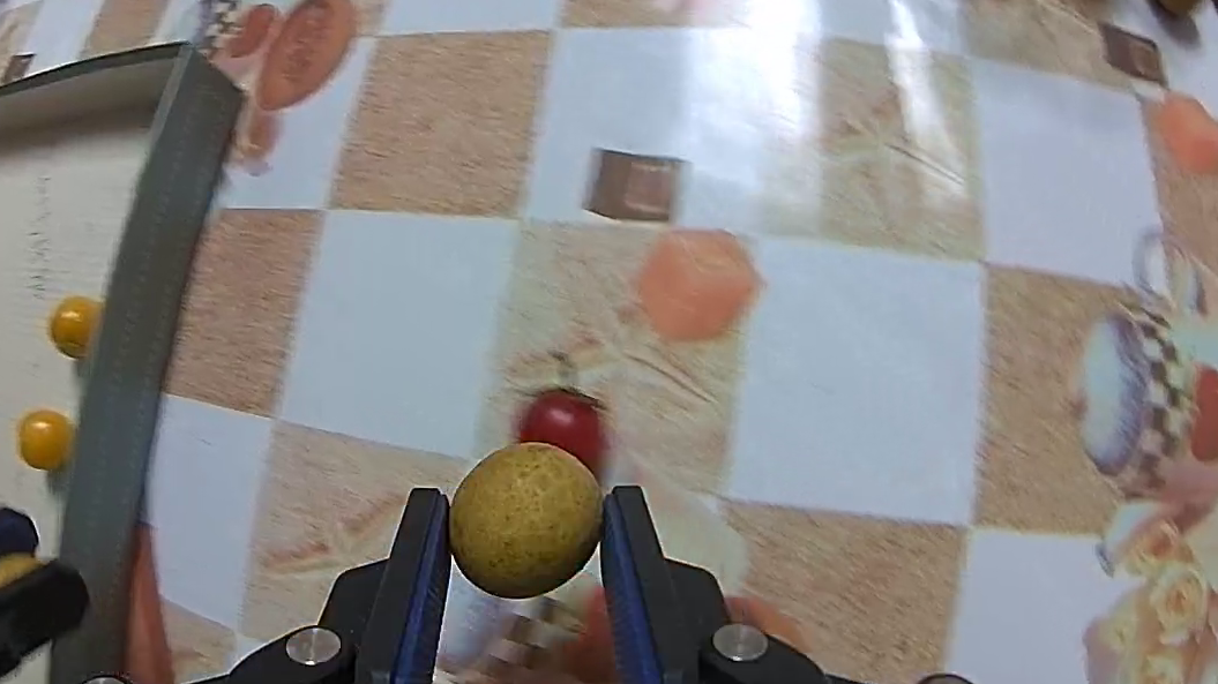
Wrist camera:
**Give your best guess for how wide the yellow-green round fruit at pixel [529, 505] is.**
2.4 centimeters

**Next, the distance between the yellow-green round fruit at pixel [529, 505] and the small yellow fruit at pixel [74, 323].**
18.5 centimeters

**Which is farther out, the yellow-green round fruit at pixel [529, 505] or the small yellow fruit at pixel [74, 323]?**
the small yellow fruit

